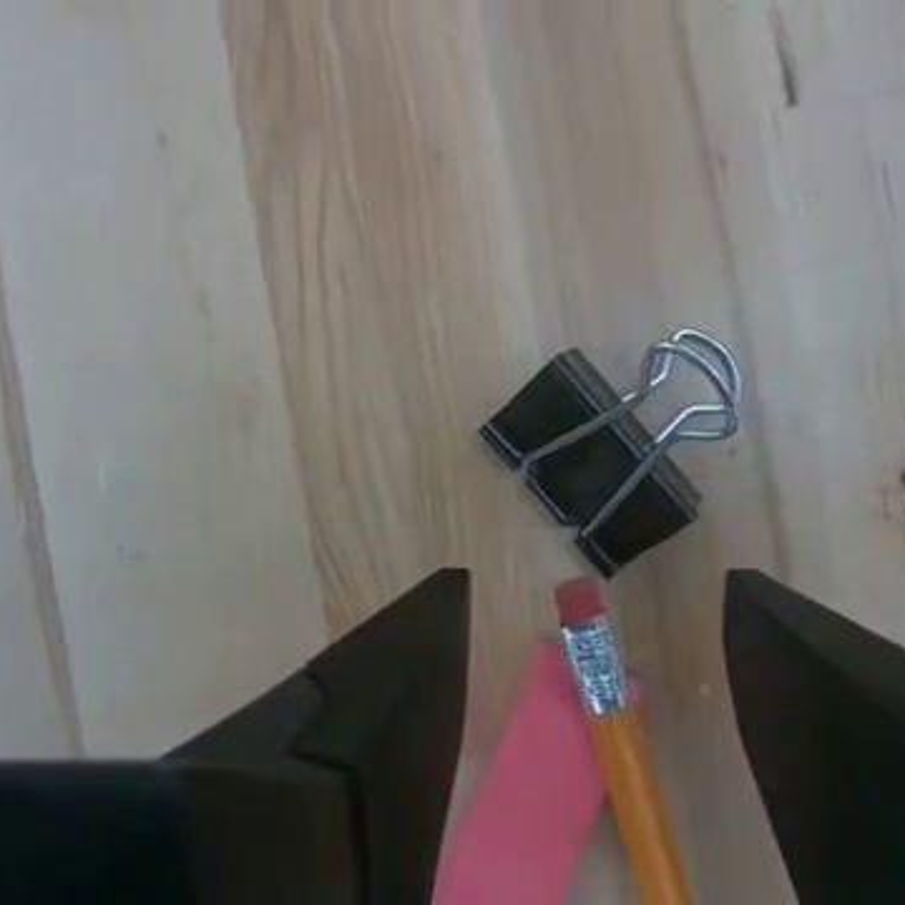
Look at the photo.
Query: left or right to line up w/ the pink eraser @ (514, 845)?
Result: Left
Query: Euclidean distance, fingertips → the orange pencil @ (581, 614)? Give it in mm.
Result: 21 mm
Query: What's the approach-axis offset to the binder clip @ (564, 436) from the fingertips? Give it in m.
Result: 0.023 m
